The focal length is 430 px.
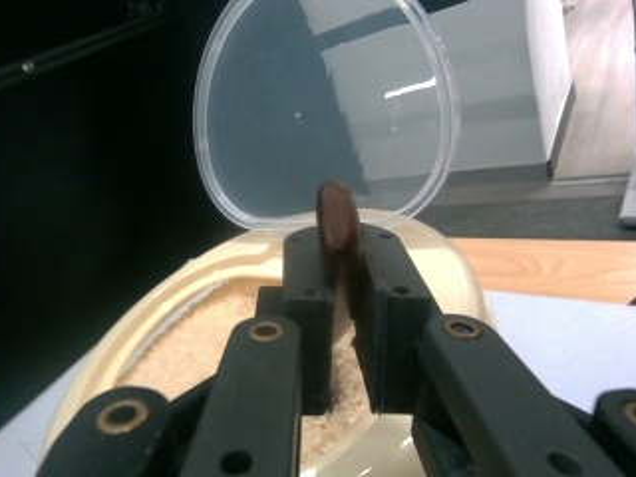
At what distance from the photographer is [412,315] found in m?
0.078

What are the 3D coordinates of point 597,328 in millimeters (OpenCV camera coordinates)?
(189, 61, 300)

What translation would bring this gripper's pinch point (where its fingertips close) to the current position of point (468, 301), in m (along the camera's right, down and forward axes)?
(0.052, 0.017, 0.051)

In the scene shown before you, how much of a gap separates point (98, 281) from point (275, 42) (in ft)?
3.699

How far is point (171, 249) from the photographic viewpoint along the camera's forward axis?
52.36 inches

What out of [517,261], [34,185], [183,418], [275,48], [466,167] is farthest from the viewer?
[466,167]

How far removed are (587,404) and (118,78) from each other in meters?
1.269

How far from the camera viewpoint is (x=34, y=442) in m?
0.422

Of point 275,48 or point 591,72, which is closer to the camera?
point 275,48

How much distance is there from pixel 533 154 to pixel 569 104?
0.525m

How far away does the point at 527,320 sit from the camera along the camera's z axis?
0.326 m

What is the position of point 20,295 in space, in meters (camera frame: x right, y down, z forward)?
(-0.725, 0.138, 1.016)

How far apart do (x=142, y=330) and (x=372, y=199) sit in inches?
5.64

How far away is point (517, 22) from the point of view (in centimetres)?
139.6

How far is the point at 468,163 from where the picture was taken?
5.907 ft

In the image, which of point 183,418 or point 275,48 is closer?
point 183,418

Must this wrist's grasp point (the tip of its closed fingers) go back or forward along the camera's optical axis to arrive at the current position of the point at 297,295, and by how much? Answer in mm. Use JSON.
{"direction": "back", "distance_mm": 33}

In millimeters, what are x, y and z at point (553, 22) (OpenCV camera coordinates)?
(880, -808, 1643)

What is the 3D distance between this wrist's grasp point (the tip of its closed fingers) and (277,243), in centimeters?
13.8

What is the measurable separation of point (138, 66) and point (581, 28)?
9.943ft

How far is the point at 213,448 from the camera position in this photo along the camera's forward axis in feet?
0.161

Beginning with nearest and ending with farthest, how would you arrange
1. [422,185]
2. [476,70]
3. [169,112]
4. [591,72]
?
[422,185]
[169,112]
[476,70]
[591,72]

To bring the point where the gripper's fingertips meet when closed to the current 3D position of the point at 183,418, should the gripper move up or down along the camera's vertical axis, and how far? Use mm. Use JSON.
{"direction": "down", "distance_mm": 20}

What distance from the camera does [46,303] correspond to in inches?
41.80

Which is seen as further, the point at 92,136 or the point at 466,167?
the point at 466,167

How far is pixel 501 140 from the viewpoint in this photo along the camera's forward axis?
65.92 inches

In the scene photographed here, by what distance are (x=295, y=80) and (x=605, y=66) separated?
9.002 ft
